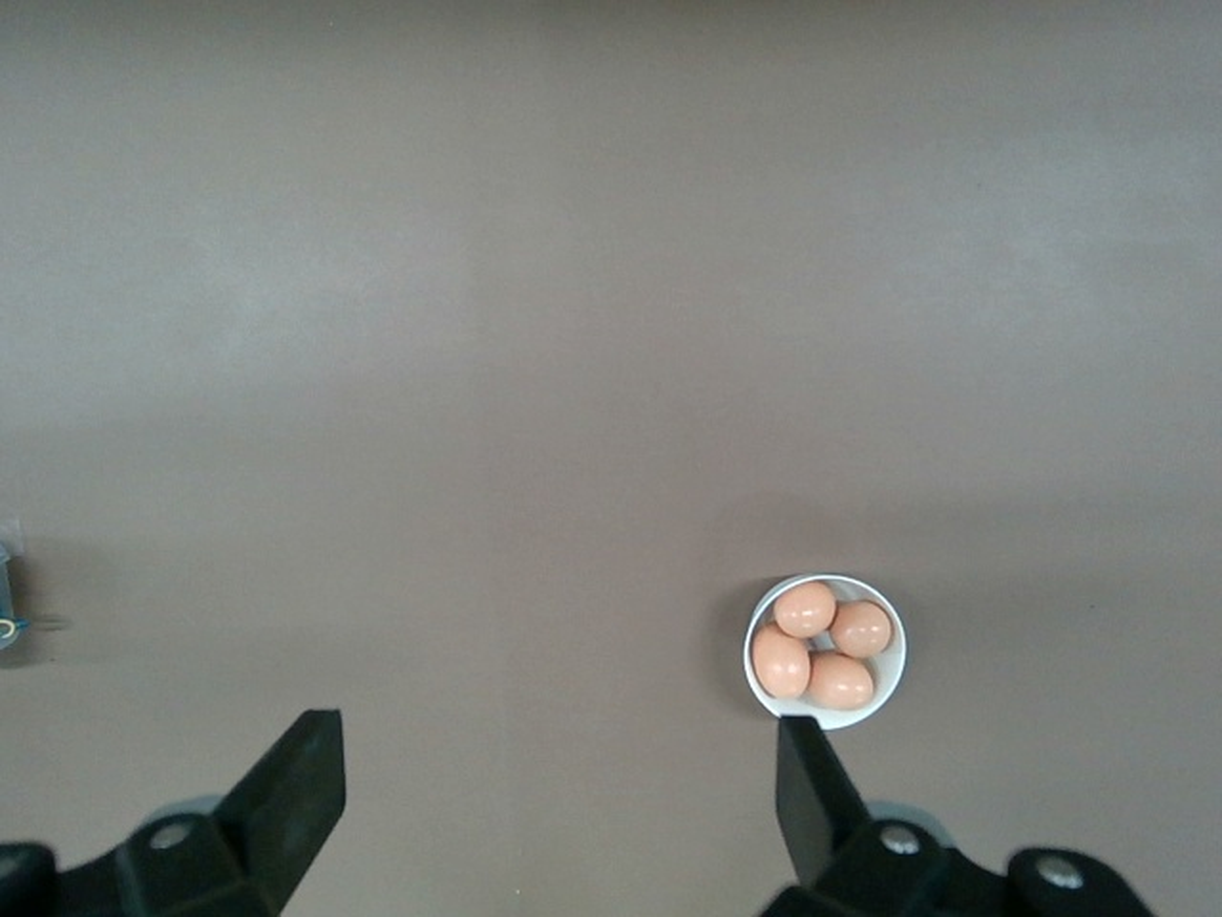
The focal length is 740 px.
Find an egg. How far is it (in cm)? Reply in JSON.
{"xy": [778, 654], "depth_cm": 54.1}
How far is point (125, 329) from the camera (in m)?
0.56
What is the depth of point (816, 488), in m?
0.57
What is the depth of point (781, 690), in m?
0.54
